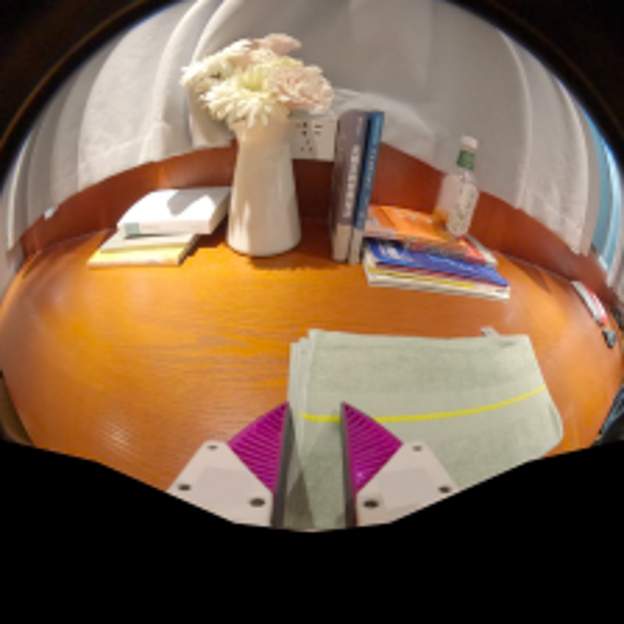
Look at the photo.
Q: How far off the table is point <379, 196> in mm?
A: 70 millimeters
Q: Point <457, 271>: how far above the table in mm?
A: 23 millimeters
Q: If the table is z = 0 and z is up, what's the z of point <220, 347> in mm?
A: 0 millimeters
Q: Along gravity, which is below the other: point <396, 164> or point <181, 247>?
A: point <181, 247>
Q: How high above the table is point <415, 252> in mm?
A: 27 millimeters
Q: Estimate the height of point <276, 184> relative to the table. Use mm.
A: 113 millimeters
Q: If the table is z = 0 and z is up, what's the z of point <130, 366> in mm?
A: 0 millimeters
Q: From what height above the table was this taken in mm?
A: 203 millimeters
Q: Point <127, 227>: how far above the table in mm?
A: 54 millimeters
